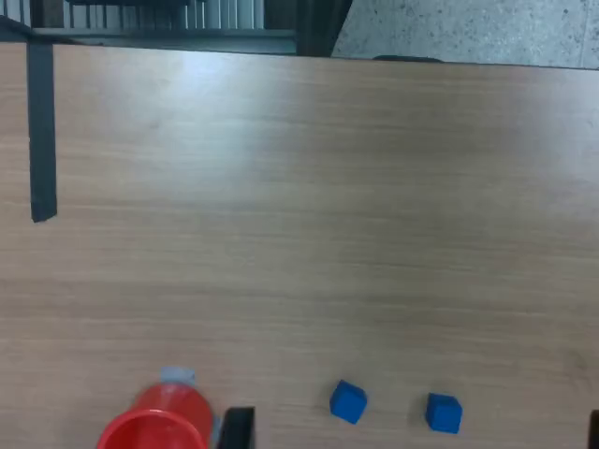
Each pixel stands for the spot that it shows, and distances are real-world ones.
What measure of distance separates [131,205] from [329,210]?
180 millimetres

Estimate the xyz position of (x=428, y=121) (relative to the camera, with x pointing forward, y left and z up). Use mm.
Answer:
(510, -115, 93)

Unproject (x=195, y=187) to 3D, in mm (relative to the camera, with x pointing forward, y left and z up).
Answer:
(518, 94, 35)

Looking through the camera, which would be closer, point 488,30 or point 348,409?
point 348,409

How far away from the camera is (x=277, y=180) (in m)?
0.517

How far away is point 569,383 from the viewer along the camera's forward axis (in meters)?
0.547

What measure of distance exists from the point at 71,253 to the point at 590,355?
1.612ft

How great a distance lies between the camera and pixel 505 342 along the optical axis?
1.776 ft

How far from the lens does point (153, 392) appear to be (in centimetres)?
52.1

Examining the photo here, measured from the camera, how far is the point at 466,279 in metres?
0.532

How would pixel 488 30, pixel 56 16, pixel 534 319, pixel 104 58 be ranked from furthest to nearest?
1. pixel 488 30
2. pixel 56 16
3. pixel 534 319
4. pixel 104 58

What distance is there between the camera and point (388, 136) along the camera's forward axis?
512mm

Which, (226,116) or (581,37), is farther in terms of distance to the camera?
(581,37)

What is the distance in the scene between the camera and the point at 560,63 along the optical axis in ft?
4.037

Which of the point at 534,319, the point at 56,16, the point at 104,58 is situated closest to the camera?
the point at 104,58

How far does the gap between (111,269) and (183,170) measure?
0.375 ft

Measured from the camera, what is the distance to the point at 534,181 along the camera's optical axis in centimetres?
51.9

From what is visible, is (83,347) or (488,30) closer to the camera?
(83,347)

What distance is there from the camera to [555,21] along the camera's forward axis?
1218mm

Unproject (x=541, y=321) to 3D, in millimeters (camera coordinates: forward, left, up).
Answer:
(538, -226, -89)

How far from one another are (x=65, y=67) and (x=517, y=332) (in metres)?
0.473

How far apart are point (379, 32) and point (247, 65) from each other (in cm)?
77.8

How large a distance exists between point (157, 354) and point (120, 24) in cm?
70.5
